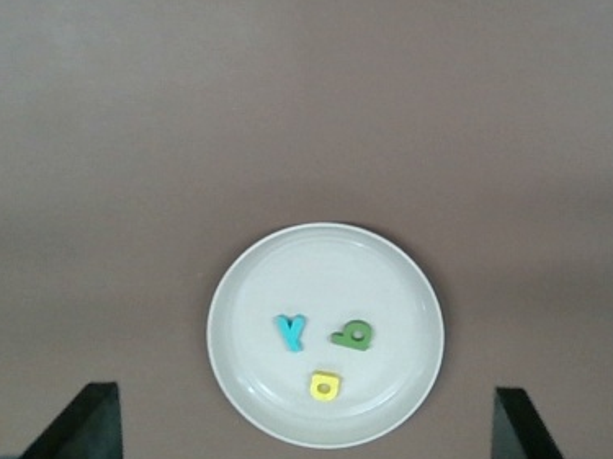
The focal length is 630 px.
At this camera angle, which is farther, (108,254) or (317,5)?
(108,254)

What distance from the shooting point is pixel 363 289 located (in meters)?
0.55

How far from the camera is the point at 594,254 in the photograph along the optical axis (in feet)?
1.71

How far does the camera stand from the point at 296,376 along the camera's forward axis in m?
0.57

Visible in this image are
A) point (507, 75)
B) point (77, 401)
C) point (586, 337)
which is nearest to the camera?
point (77, 401)

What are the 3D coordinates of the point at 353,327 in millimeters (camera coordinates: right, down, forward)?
(41, 83, 550)

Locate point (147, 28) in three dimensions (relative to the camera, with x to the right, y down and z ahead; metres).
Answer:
(-0.132, -0.168, 0.524)

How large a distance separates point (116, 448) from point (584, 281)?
1.527 feet

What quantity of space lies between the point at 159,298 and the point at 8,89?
0.22 meters

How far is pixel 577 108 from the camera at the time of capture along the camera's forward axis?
0.50 meters

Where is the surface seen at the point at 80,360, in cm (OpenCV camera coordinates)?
(-20.2, 11.6, 59.9)

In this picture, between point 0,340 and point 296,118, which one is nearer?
point 296,118

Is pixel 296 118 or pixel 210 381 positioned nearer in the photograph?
pixel 296 118

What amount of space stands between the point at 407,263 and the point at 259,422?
0.620 feet

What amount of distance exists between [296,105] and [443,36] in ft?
0.44

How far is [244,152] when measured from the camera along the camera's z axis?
1.763 ft

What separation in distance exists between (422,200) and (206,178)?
0.18 m

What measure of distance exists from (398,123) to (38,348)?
1.253 feet

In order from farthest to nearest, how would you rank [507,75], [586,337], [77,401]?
[586,337] > [507,75] > [77,401]

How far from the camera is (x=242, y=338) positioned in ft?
1.86

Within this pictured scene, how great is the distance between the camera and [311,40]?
1.672 ft

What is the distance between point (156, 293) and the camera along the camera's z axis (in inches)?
22.65

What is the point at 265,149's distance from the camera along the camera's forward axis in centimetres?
53.5
